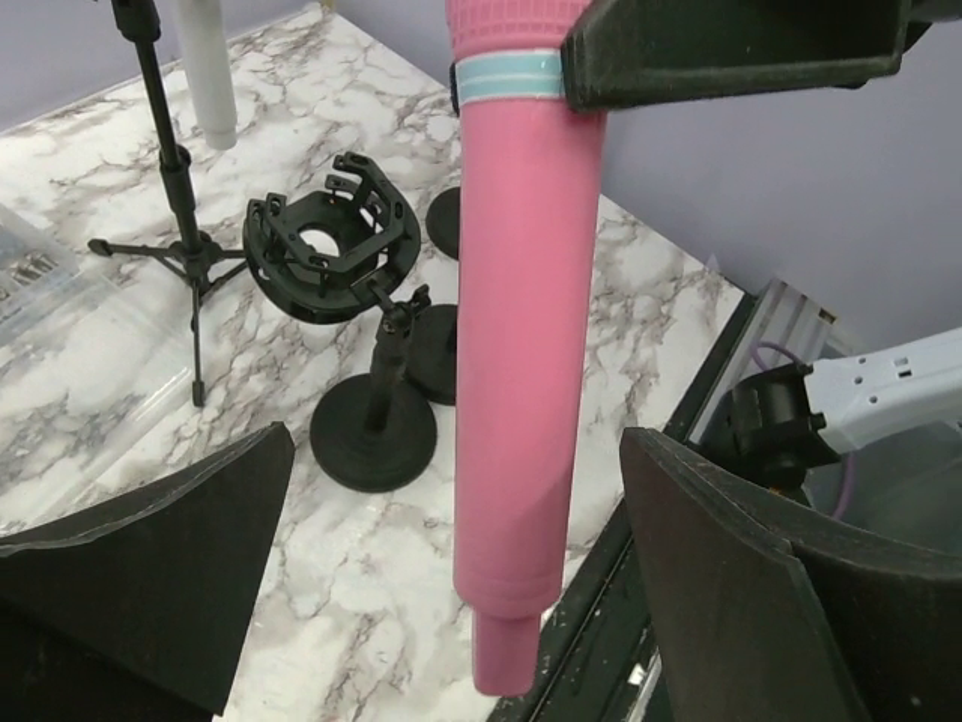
Does nudging the white microphone seen at (202, 48) on its right side, as the camera sees it, move it farther or closer, relative to the pink microphone seen at (532, 154)? Farther
Measuring horizontal pixel position from the image's left edge, is the white microphone seen at (202, 48) nearer to that edge than the pink microphone seen at (532, 154)? Yes
At a constant speed, which of the pink microphone seen at (532, 154) or the white microphone seen at (202, 48) would the camera reach later if heading straight for it? The white microphone
